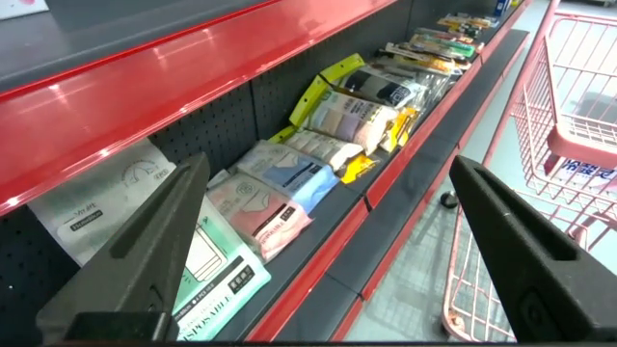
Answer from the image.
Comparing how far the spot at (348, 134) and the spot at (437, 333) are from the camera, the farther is the spot at (437, 333).
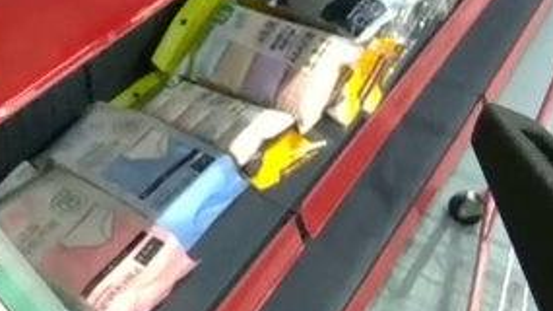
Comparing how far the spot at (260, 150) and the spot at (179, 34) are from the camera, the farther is the spot at (179, 34).
